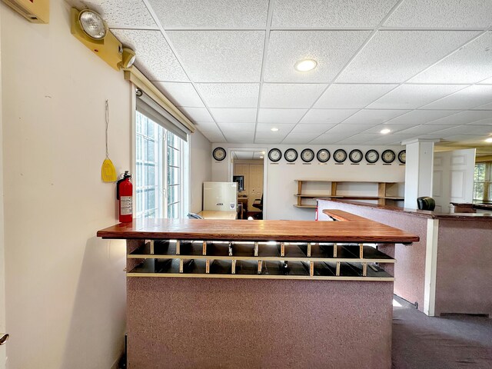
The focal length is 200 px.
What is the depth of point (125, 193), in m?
1.333
